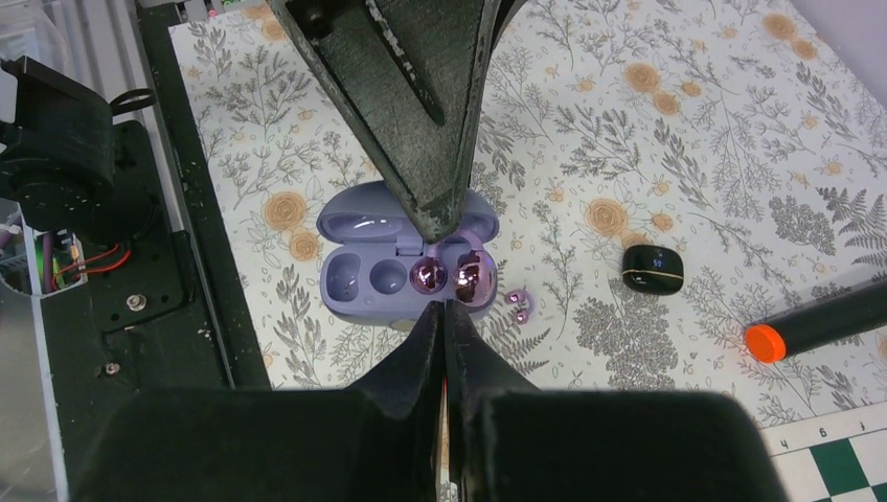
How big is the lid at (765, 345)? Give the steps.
Physical size ≈ 3.2 cm
Edges: (759, 325), (771, 362)
Apparent size = √((771 − 759)² + (362 − 325)²) = 39 px
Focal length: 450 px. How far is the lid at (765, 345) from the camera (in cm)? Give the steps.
Depth = focal length × physical size / apparent size = 450 × 3.2 / 39 = 36.9 cm
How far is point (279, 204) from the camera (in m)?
0.421
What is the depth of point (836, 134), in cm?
48.6
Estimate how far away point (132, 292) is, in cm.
37.6
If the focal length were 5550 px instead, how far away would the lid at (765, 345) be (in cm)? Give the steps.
Depth = focal length × physical size / apparent size = 5550 × 3.2 / 39 = 455.4 cm
